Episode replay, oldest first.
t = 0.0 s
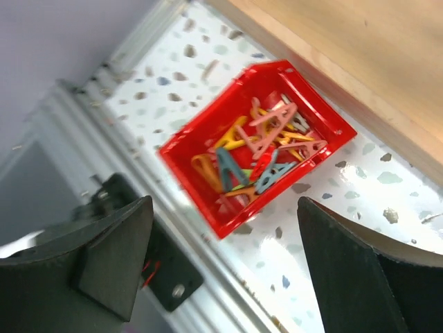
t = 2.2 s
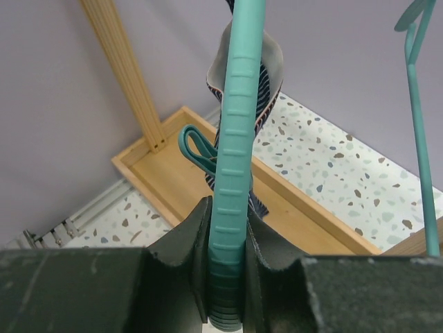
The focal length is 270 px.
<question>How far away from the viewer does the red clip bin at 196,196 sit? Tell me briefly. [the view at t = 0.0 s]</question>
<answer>The depth is 28.2 cm.</answer>
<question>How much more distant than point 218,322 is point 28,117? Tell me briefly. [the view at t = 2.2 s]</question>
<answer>Roughly 37.0 cm.</answer>
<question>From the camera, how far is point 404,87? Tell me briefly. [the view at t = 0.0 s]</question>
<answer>30.3 cm.</answer>
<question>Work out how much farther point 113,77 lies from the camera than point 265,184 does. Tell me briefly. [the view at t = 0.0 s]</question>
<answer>That's about 12.4 cm.</answer>
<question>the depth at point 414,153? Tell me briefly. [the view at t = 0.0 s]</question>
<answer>27.3 cm from the camera.</answer>
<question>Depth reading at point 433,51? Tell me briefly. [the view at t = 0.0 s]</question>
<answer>The camera is 29.8 cm from point 433,51.</answer>
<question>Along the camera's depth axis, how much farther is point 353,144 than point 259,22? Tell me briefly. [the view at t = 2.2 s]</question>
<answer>Point 353,144 is 59.7 cm farther back.</answer>
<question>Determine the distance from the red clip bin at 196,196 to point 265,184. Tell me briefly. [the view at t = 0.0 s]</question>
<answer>Looks like 8.4 cm.</answer>
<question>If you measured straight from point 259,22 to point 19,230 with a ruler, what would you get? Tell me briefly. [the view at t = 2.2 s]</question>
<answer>Roughly 72.3 cm in a straight line.</answer>
